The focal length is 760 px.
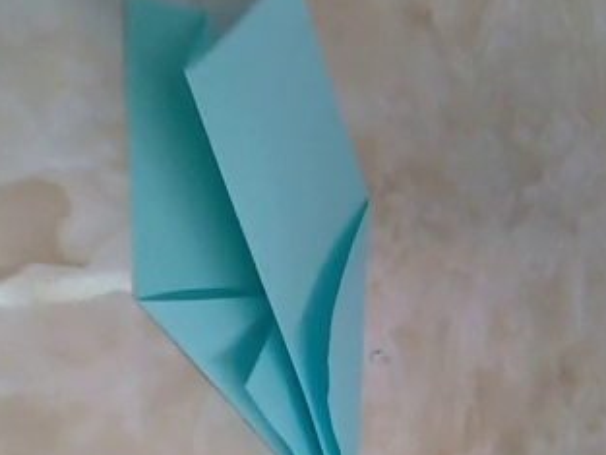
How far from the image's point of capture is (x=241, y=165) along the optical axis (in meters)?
0.23

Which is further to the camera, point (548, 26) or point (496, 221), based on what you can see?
point (548, 26)

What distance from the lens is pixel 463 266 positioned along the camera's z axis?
35.7 cm

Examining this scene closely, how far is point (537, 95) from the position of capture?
1.377 ft

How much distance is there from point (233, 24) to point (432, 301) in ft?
0.50

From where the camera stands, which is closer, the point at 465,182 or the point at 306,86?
the point at 306,86

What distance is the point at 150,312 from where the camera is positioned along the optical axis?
229mm

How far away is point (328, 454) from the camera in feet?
0.89

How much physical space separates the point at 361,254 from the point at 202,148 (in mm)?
79

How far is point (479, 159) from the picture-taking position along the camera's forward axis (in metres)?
0.37

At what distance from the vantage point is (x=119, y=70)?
22.5cm

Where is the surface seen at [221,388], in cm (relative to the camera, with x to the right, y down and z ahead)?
(-2.7, 5.2, 24.7)

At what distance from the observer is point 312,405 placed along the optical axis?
10.35 inches

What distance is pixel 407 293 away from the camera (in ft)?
1.07

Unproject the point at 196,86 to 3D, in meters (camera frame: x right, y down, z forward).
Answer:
(-0.029, -0.038, 0.204)

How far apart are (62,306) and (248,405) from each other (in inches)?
3.05

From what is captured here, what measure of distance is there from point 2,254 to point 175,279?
0.06m

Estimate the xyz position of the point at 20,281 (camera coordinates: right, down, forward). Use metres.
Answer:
(-0.076, 0.014, 0.199)

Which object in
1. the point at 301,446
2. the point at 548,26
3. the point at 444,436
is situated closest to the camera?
the point at 301,446

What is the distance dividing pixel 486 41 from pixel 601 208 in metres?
0.15

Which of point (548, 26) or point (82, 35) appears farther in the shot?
point (548, 26)

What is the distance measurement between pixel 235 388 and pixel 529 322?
0.20 meters

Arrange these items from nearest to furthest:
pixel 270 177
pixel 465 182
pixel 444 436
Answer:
pixel 270 177 < pixel 444 436 < pixel 465 182
